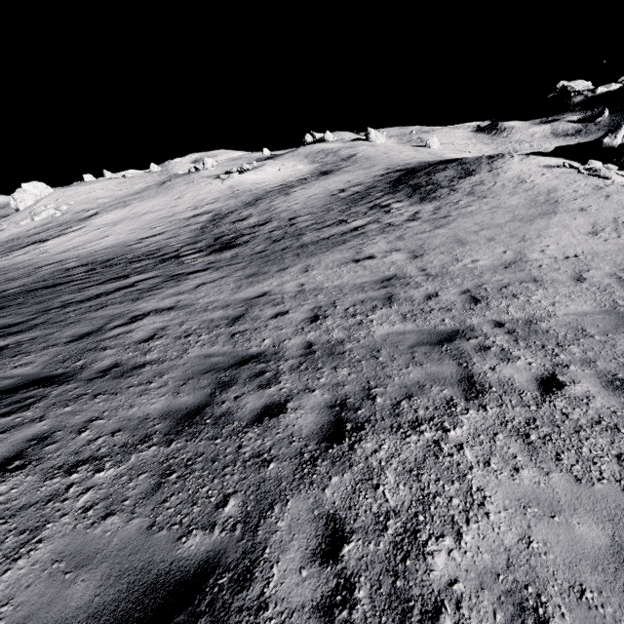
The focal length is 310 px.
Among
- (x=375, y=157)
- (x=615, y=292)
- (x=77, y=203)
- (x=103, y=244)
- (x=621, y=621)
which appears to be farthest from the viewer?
(x=375, y=157)

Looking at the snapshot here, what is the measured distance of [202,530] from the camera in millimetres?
2793

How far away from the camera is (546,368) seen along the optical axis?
504 centimetres

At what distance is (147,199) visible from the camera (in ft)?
123

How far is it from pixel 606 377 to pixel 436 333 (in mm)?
2657

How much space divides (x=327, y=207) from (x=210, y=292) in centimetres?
1512

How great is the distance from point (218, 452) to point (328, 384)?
1942 millimetres

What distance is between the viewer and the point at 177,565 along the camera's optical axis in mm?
2527

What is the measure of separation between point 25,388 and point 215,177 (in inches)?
1597

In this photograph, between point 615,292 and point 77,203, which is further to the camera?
point 77,203

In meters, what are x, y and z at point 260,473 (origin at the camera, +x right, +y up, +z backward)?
(-0.55, -1.74, -3.37)

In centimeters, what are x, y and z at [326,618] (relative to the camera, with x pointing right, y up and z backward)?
(10, -209, -213)

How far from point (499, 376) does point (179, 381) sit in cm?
535

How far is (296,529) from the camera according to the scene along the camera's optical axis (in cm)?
271

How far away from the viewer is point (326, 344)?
6.58 meters

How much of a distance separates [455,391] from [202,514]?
357cm

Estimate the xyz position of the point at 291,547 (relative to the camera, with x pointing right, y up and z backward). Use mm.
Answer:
(-173, -1941, -2572)

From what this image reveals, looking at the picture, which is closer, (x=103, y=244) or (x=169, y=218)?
(x=103, y=244)

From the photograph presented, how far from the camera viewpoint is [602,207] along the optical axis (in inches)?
546

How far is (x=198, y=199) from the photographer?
35.4 m

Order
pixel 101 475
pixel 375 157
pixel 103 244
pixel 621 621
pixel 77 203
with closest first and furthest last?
pixel 621 621 < pixel 101 475 < pixel 103 244 < pixel 77 203 < pixel 375 157

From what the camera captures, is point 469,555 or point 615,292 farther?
point 615,292

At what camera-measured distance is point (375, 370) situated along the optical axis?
531cm
